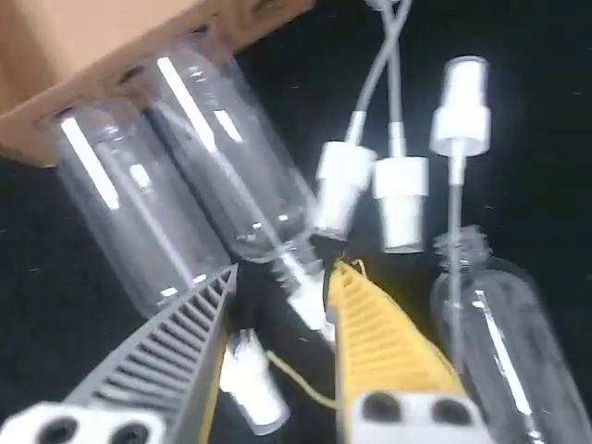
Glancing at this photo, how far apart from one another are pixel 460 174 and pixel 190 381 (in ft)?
0.514

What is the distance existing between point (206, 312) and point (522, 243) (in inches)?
6.19

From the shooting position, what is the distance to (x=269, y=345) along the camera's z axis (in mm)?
199

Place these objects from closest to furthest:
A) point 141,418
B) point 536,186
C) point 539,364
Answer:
point 141,418 < point 539,364 < point 536,186

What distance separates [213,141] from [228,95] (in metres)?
0.022

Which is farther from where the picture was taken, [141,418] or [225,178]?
[225,178]

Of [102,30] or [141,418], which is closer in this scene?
[141,418]

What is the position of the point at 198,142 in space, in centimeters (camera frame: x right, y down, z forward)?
(-3.8, -3.2, 18.4)

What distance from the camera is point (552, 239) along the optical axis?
196 mm

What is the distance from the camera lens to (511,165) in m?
0.202

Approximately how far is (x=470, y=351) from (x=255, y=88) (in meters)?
0.157

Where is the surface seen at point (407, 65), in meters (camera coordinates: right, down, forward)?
(0.061, -0.076, 0.213)

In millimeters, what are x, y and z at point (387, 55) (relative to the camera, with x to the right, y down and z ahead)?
(51, -81, 214)

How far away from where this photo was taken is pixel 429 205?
202mm

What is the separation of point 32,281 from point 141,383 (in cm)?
16.1

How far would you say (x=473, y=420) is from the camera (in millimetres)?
75

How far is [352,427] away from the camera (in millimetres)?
74

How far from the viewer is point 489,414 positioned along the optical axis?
16.2cm

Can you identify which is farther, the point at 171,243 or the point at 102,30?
the point at 102,30

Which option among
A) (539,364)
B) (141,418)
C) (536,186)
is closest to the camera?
(141,418)

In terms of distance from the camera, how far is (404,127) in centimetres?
20.8

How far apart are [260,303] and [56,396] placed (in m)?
0.109

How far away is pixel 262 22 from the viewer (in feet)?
0.673
